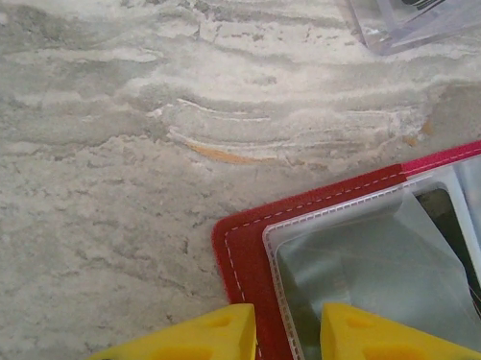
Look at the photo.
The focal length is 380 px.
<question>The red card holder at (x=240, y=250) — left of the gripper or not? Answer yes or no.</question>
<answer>Yes.</answer>
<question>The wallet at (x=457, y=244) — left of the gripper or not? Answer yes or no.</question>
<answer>No.</answer>
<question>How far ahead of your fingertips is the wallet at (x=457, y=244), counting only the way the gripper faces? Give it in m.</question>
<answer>0.02</answer>
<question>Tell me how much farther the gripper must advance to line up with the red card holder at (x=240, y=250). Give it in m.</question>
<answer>0.01</answer>
